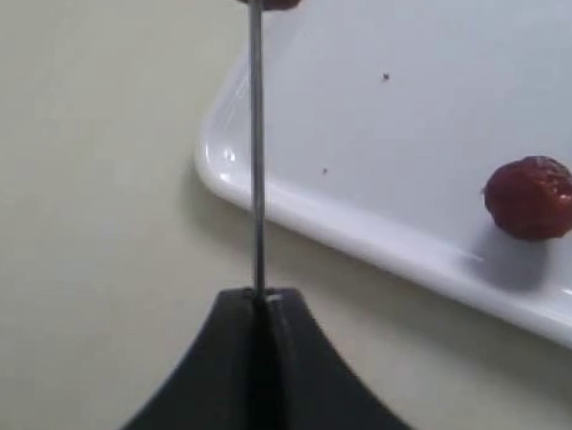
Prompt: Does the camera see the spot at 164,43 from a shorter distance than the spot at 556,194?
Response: No.

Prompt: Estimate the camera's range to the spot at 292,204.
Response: 241 mm.

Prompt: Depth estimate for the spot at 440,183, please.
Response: 224 mm.

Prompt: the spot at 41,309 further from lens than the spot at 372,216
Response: Yes.

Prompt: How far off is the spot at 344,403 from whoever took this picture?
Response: 81 mm.

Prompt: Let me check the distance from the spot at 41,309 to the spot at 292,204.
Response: 127 mm.

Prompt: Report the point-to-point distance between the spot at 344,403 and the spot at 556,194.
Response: 130 mm.

